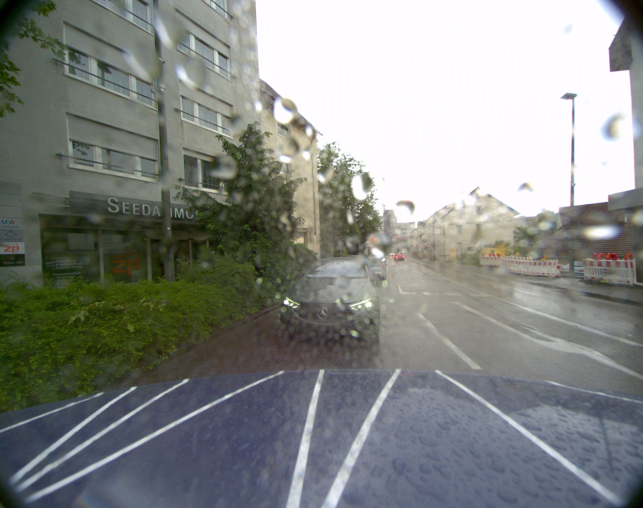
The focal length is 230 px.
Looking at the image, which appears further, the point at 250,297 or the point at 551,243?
the point at 551,243

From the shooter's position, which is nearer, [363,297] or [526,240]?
[363,297]

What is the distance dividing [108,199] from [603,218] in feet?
181

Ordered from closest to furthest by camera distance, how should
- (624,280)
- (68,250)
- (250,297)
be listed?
(250,297)
(624,280)
(68,250)

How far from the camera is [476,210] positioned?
35827 millimetres

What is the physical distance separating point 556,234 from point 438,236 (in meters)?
17.6

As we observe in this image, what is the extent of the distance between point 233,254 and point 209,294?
5.31 feet

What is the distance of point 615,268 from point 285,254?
13.2 m

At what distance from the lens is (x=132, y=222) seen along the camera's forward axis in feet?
24.8

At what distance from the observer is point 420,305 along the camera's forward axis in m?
7.41

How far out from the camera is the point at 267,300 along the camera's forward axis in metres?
6.49

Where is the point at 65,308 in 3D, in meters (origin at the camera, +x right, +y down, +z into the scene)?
(-3.44, 0.69, 3.02)

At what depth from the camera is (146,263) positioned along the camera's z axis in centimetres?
1002

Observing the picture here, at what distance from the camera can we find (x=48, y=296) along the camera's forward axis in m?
3.05

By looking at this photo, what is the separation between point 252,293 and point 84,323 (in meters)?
3.27

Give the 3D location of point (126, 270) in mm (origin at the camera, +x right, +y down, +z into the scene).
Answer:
(-8252, 581, 9515)

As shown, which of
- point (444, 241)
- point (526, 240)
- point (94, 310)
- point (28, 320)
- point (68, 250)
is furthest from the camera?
point (526, 240)

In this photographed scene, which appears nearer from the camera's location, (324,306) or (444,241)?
(324,306)

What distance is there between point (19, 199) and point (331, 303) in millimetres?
8513

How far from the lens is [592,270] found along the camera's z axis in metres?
10.3

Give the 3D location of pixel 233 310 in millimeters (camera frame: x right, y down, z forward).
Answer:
(-2076, 1252, 5269)

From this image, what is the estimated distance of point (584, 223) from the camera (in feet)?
114

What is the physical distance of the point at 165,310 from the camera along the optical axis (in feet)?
11.9
